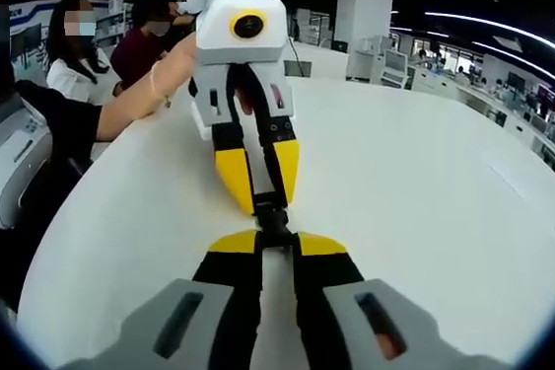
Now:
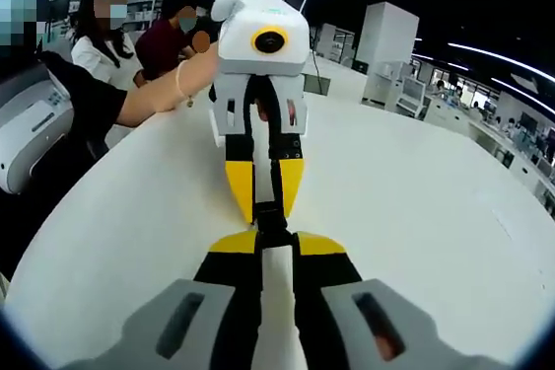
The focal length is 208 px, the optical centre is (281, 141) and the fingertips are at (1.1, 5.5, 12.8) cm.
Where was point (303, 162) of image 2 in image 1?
[297, 143]
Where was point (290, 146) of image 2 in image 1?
[281, 128]
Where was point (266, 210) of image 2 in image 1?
[264, 202]
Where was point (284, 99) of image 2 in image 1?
[267, 84]
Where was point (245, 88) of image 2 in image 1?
[226, 78]
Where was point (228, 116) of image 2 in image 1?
[211, 108]
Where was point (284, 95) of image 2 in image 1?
[267, 80]
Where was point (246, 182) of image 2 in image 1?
[241, 169]
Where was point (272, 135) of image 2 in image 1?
[260, 122]
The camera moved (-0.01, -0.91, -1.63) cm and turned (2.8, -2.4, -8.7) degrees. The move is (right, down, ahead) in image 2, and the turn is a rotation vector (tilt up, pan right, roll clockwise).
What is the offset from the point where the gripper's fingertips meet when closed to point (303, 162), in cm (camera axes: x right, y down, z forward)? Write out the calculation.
Match in image 1: (297, 143)
Lens distortion: small
Without the rotation = (297, 143) rotated by (-2.8, 2.4, 8.7) degrees = (305, 156)
Disparity in y = 156 - 162 = -6 px, too small to triangulate
Depth by eye ≈ 16.5 cm
Right of the camera = (x - centre x) × depth / focal length = (303 - 281) × 16.5 / 208 = 1.7 cm
Down from the camera = (y - centre y) × depth / focal length = (162 - 141) × 16.5 / 208 = 1.7 cm
From the fingertips = (right, down, depth) - fingertips = (1.7, 1.7, 16.5) - (1.1, 5.5, 12.8) = (0.6, -3.8, 3.7) cm
Would the fingertips close on that exact spot? no
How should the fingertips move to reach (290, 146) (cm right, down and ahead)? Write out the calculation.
Match in image 1: (281, 128)
Lens distortion: small
Without the rotation = (281, 128) rotated by (-2.8, 2.4, 8.7) degrees = (291, 139)
Disparity in y = 139 - 146 = -7 px, too small to triangulate
Depth by eye ≈ 16.6 cm
Right of the camera = (x - centre x) × depth / focal length = (290 - 281) × 16.6 / 208 = 0.7 cm
Down from the camera = (y - centre y) × depth / focal length = (146 - 141) × 16.6 / 208 = 0.4 cm
From the fingertips = (right, down, depth) - fingertips = (0.7, 0.4, 16.6) - (1.1, 5.5, 12.8) = (-0.4, -5.1, 3.8) cm
Would the fingertips close on that exact spot? no
